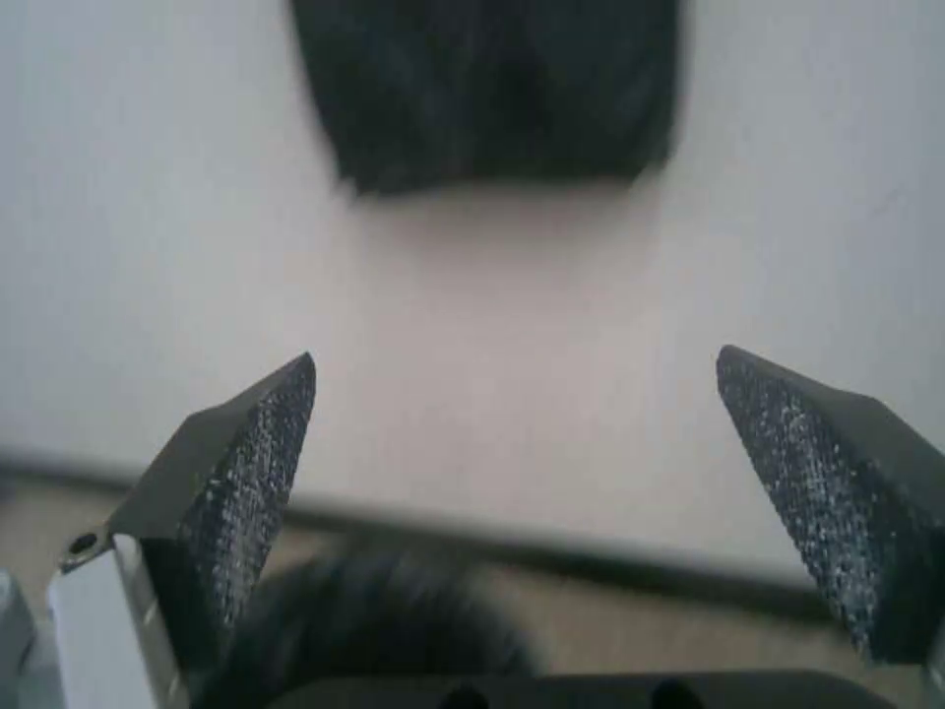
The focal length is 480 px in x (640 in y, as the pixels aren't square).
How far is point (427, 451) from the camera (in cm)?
62.4
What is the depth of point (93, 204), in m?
0.577
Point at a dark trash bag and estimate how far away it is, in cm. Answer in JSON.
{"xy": [438, 92], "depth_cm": 37.7}
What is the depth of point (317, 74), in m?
0.401
